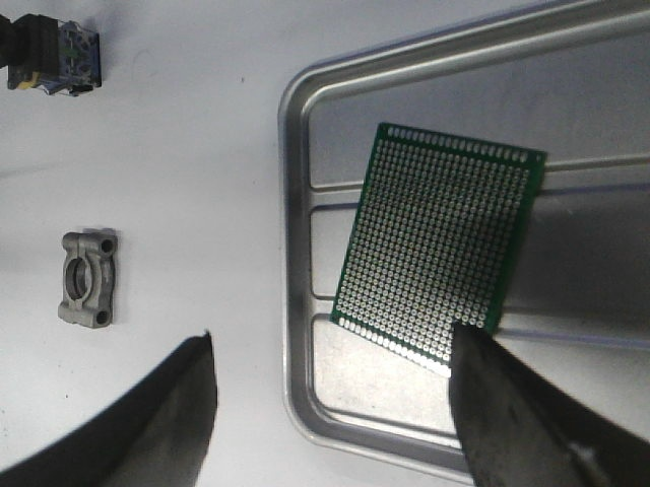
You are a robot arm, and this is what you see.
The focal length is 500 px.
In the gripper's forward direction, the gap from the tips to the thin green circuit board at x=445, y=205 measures 0.067 metres.
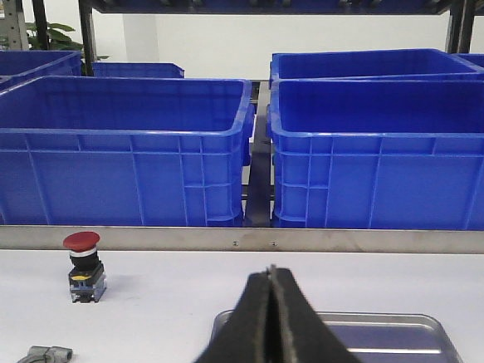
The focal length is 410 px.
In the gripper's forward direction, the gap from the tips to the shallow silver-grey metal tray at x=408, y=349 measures 0.222 metres.
